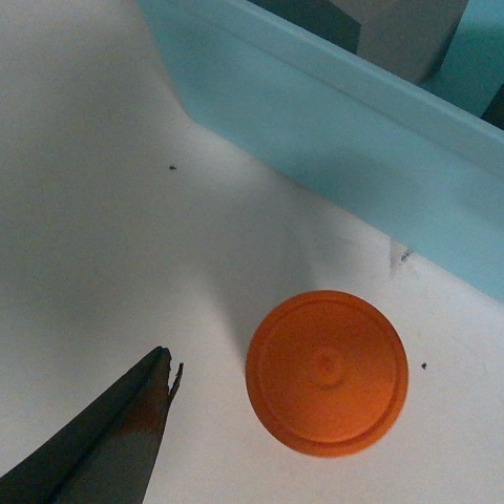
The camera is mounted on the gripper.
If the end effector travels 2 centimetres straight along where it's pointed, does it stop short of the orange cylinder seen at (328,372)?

No

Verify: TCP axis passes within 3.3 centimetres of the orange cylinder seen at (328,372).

Yes

